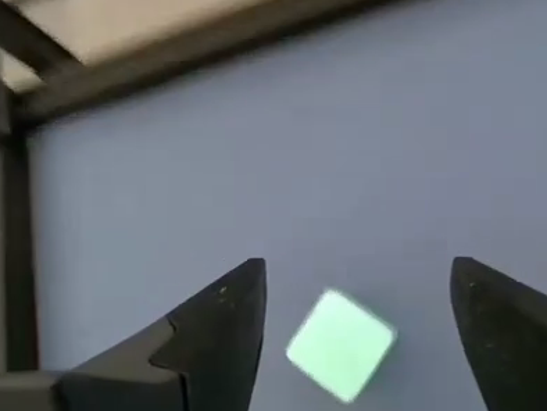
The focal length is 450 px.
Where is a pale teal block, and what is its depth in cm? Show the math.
Pixel: (342, 346)
Edges: (316, 380), (365, 308)
Span in pixels = √((365 − 316)² + (380 − 308)²) = 87 px
True span ≈ 3.1 cm
Depth = focal length × true span ÷ span in pixels = 450 × 3.1 ÷ 87 = 16.0 cm
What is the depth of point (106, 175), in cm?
21.7
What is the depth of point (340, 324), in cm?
16.3
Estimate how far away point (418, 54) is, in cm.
19.8
